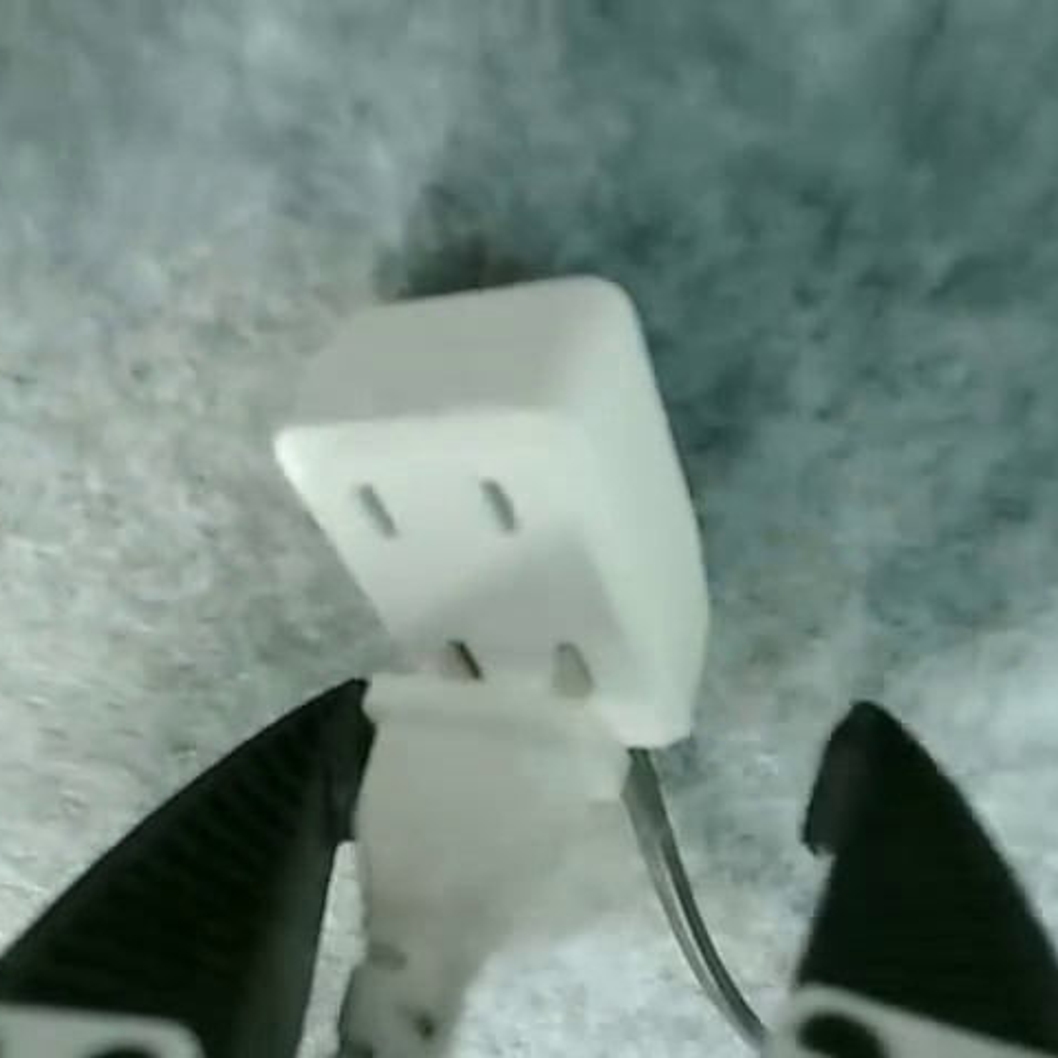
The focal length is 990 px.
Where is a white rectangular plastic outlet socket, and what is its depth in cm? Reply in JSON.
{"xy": [474, 446], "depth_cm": 8.0}
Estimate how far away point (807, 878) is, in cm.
14.9
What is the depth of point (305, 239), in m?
0.096
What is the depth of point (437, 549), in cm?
9.2
